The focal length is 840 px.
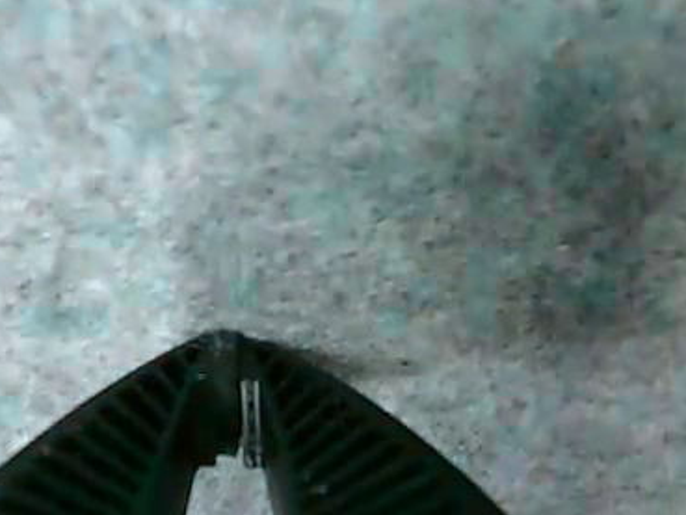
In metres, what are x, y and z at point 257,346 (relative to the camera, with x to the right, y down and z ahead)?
(-0.013, 0.013, 0.127)

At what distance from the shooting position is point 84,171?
0.129 metres

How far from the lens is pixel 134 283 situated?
0.139 m

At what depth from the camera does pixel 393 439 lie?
104 millimetres

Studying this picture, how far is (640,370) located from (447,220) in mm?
46

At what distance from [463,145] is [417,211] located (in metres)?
0.013

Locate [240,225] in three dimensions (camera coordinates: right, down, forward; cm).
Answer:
(-1.6, -0.5, 13.5)

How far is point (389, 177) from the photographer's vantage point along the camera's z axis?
5.23 inches

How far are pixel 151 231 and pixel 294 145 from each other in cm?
2.7

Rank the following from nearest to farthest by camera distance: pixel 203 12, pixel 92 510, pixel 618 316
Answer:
pixel 92 510 < pixel 203 12 < pixel 618 316

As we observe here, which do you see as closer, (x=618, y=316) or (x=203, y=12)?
(x=203, y=12)

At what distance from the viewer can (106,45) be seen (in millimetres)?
119

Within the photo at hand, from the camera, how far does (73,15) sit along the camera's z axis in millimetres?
117

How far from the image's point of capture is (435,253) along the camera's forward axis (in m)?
0.140

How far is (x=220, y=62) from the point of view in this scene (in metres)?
0.122

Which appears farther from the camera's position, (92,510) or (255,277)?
(255,277)

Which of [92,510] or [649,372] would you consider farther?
[649,372]

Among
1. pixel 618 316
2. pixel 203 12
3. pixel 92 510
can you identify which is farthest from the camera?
pixel 618 316

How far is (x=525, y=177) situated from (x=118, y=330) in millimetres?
72

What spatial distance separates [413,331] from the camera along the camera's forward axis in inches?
5.79

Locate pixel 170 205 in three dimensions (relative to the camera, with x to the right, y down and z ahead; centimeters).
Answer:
(-2.8, -0.8, 13.3)

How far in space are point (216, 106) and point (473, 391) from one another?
6.9 centimetres
